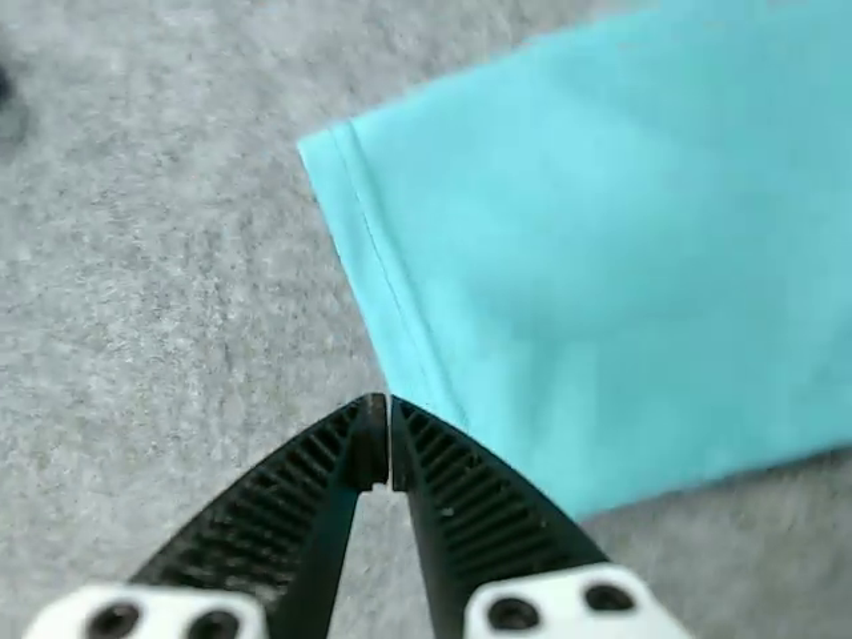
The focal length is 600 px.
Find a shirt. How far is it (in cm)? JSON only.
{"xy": [599, 265], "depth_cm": 19.6}
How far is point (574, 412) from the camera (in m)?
0.194
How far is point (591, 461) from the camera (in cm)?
19.2
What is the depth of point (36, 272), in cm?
21.8
